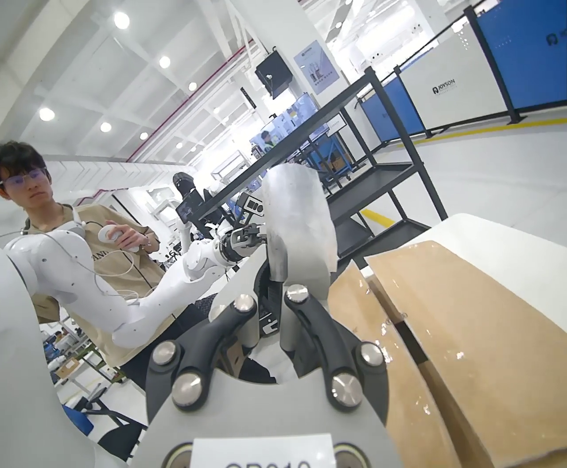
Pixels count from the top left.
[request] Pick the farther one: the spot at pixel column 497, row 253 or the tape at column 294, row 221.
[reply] the spot at pixel column 497, row 253
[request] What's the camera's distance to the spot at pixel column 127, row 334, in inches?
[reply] 20.3 in
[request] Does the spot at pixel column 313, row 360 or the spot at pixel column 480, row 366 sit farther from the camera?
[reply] the spot at pixel column 480, row 366
